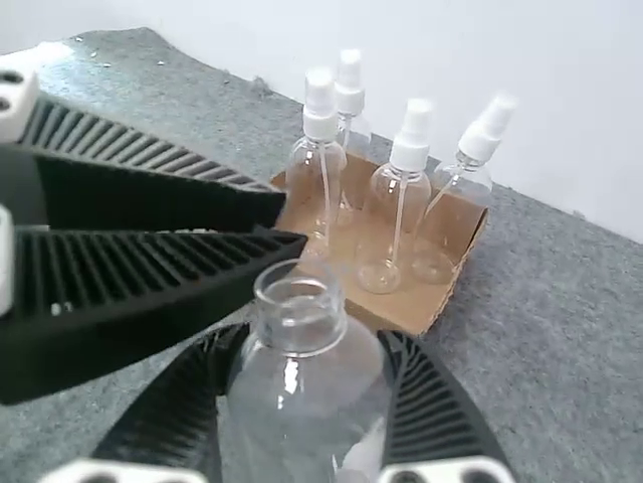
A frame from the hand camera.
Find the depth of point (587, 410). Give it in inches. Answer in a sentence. The distance between the lens and point (587, 410) is 11.6 in.
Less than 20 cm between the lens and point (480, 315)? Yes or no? no
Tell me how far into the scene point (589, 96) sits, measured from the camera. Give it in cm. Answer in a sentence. Measured from the camera, point (589, 96) is 41.6 cm away.
